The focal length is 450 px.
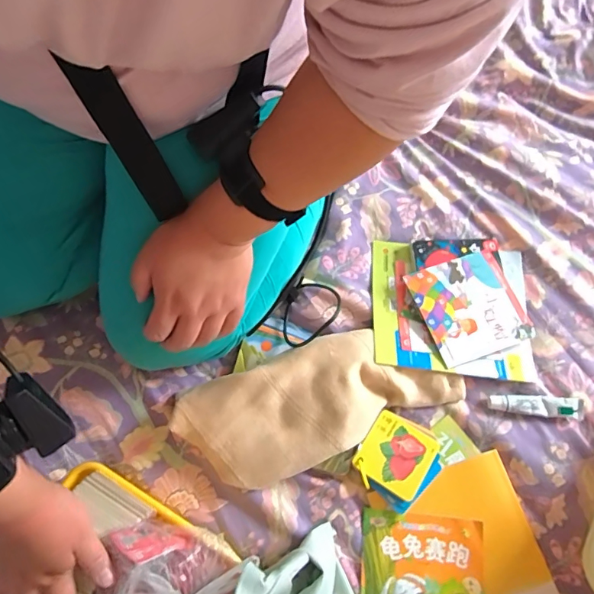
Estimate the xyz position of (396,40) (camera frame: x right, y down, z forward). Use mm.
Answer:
(48, -125, 216)

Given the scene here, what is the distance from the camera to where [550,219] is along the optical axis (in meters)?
0.649

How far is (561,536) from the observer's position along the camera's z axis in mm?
516

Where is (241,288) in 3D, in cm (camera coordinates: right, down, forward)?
(-5.5, -0.8, 44.2)

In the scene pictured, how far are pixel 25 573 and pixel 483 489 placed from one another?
1.597ft

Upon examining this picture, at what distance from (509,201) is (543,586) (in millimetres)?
497

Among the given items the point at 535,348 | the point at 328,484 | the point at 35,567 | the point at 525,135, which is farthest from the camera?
the point at 525,135

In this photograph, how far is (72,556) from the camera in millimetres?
405

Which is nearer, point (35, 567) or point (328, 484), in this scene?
point (35, 567)

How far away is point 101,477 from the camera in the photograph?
0.486 meters

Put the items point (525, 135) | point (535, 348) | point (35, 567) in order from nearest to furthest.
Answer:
1. point (35, 567)
2. point (535, 348)
3. point (525, 135)

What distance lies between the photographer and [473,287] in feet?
1.972

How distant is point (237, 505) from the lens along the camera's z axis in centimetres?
52.8

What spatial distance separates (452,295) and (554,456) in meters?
0.230

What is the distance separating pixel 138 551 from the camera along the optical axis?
0.431 metres

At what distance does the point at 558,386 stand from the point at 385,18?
0.528 metres

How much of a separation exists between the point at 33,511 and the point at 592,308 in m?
0.684

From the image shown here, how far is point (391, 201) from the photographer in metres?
0.656

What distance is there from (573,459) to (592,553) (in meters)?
0.114

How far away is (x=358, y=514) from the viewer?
52.4 cm

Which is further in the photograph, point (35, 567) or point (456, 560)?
point (456, 560)

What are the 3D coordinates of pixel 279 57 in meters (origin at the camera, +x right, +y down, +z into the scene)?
(-0.015, -0.212, 0.395)

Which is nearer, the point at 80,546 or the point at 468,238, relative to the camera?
the point at 80,546
